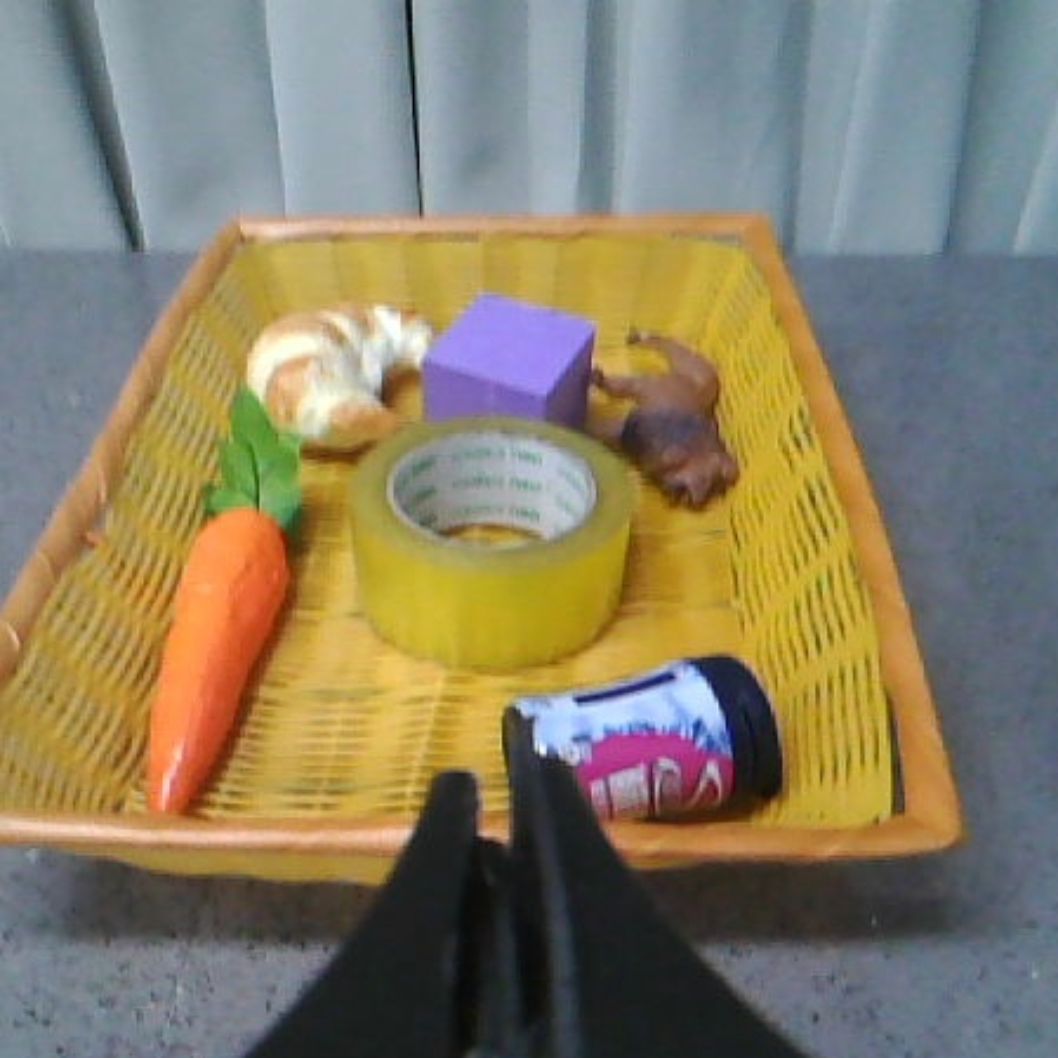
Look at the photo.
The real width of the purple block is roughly 2.9 inches.
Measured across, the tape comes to 4.0 inches.
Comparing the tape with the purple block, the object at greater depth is the purple block.
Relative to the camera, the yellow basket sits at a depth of 17.4 inches.
